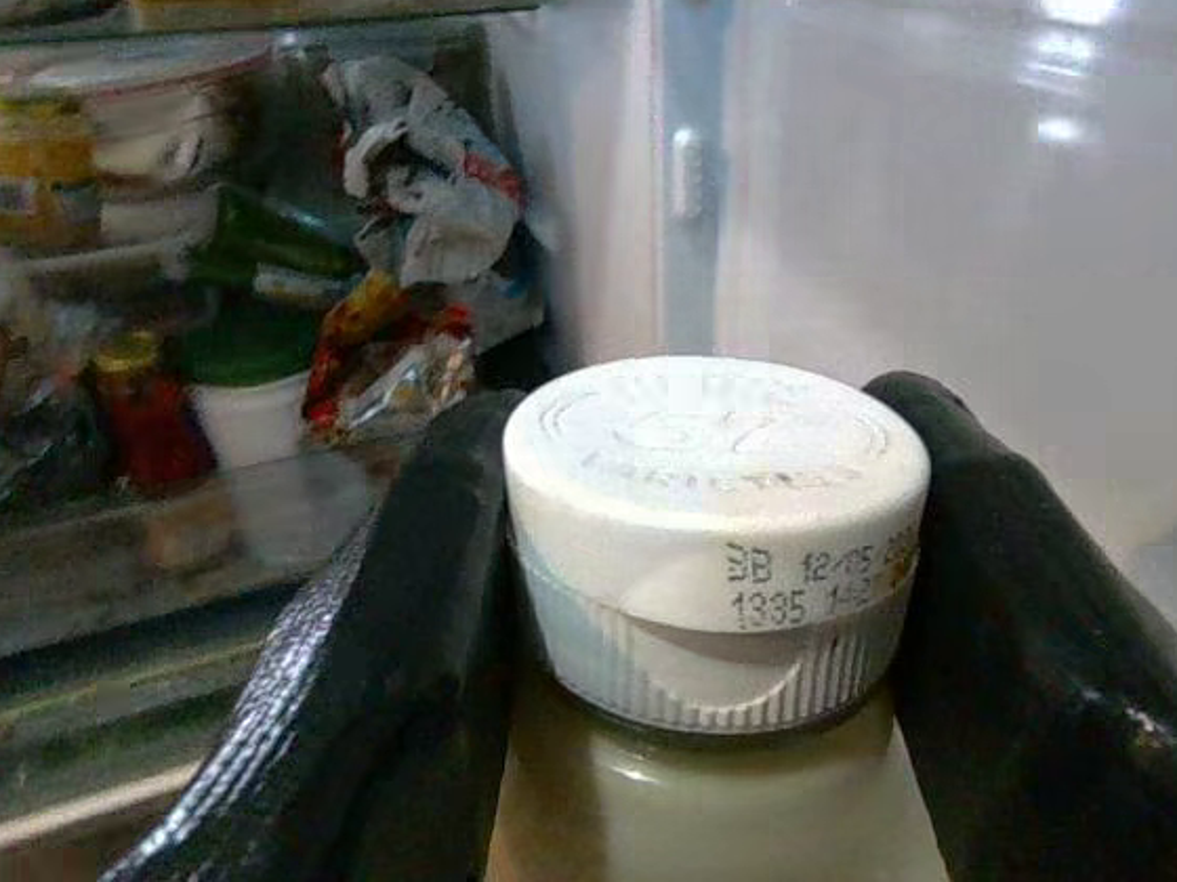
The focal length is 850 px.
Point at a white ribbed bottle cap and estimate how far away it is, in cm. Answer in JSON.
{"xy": [717, 532], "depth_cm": 5.8}
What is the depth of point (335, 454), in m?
0.560
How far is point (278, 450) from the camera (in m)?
0.547
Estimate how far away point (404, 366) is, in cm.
53.9
